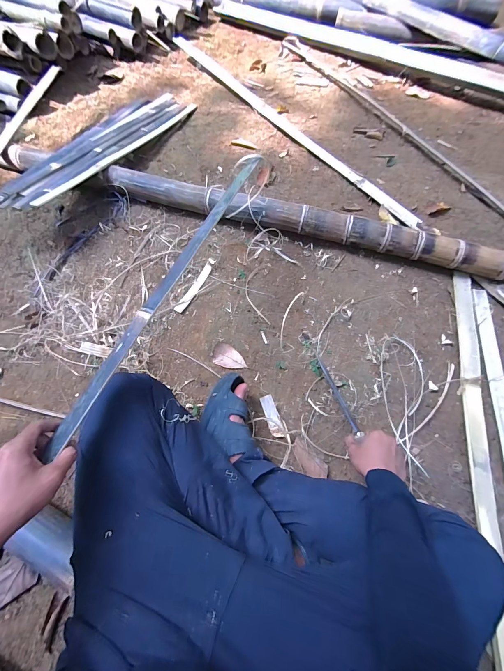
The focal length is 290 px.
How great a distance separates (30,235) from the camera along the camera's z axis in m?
0.941

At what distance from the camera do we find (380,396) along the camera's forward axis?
69.8 centimetres

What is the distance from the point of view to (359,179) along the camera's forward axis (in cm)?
100.8

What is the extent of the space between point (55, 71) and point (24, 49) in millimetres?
204

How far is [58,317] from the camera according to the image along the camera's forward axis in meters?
0.796

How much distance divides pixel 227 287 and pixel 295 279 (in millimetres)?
201

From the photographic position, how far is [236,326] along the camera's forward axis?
0.798m

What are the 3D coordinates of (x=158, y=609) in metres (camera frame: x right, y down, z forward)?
(-0.115, 0.338, 0.360)

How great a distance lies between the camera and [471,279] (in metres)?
0.818

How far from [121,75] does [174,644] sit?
200.1 cm

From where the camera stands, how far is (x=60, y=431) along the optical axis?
1.265 feet

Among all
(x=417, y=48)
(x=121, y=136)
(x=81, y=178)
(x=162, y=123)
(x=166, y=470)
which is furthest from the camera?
(x=417, y=48)

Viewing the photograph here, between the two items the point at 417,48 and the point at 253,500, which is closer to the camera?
the point at 253,500

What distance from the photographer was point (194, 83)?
1.402m

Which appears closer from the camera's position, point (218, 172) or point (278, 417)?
point (278, 417)

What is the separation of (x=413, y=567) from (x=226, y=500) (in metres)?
0.270

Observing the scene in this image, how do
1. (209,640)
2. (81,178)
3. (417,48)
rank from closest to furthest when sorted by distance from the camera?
(209,640) < (81,178) < (417,48)

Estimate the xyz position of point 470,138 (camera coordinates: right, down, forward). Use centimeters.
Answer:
(92.2, -83.2, 123.0)

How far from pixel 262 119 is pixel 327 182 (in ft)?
1.578

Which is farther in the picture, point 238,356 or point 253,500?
point 238,356

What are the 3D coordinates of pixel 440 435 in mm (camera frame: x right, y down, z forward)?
(432, 230, 669)

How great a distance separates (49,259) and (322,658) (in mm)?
1079

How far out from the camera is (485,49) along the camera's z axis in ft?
4.526
